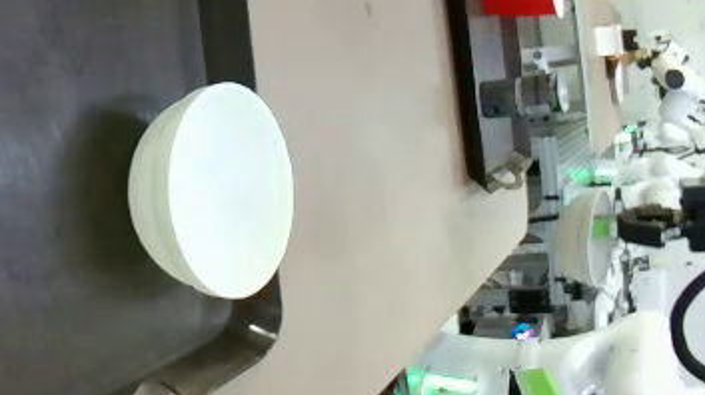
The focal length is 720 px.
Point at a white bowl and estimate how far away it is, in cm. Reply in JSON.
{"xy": [210, 174], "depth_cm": 36.8}
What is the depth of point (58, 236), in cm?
34.8
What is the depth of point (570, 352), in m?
1.007
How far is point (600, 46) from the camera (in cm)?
245.0
